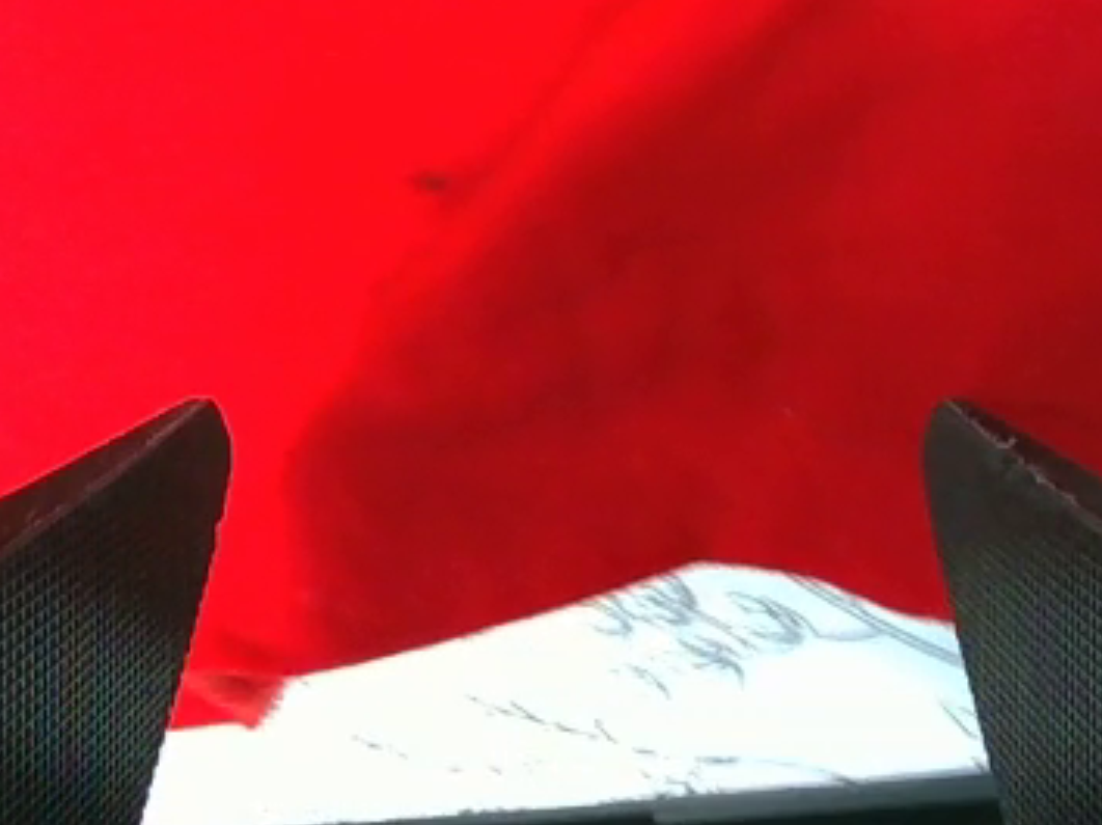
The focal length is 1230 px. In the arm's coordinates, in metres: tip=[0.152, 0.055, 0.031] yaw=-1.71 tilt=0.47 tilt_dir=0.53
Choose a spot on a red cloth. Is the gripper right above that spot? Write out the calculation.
Red cloth: at (536, 7)
Going straight down, the gripper lands at: (621, 340)
Error right in the image ≈ -0.012 m
Error up in the image ≈ 0.046 m
Image right, in the arm's axes = (cos(yaw), sin(yaw)) = (cos(-1.71), sin(-1.71)) = (-0.139, -0.990)
Image up, in the arm's axes = (-sin(yaw), cos(yaw)) = (0.990, -0.139)
Move = error right × image right + error up × image up = -0.012 × (-0.139, -0.990) + 0.046 × (0.990, -0.139) = (0.047, 0.005) m
Goal = tip + move = (0.152, 0.055) + (0.047, 0.005) = (0.199, 0.060) m
Distance to move = √(0.047² + 0.005²) = 0.047 m
Lined up (within 0.02 m)? 0.047 ≥ 0.02, so no
